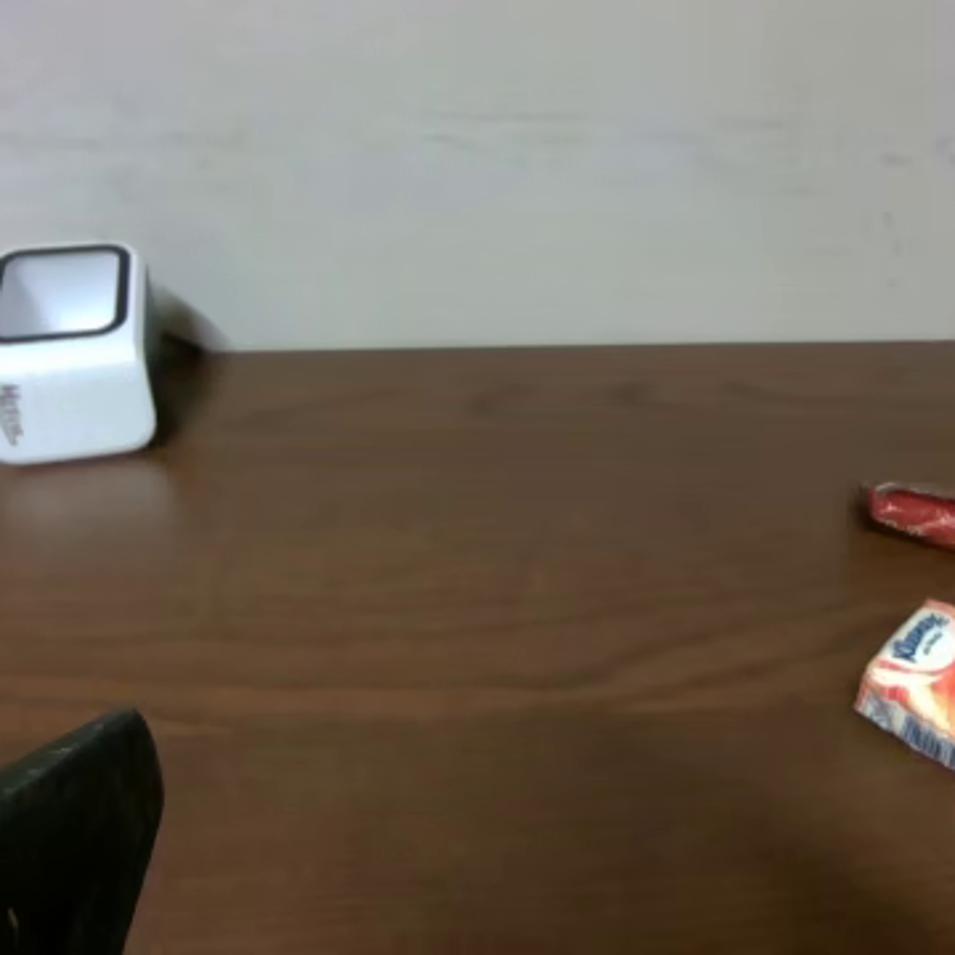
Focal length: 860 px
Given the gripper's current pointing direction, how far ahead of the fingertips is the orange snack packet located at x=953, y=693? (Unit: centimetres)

17.5

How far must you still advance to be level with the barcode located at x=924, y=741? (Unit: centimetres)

16.9

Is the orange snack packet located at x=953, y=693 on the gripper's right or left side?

right

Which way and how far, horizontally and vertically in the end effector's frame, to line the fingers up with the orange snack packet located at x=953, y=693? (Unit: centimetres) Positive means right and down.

[+13.1, +12.7]

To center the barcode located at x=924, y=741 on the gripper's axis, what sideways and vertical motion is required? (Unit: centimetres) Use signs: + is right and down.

[+12.1, +14.4]

